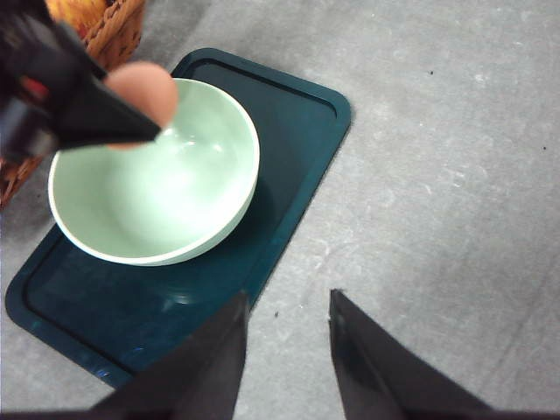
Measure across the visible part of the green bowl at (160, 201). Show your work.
Physical size ≈ 13.1 cm
Edge pixels: (70, 240), (253, 127)
Apparent size = √((253 − 70)² + (240 − 127)²) = 215 px
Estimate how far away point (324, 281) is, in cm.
27.6
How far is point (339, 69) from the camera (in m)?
0.350
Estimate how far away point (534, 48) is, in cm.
34.4
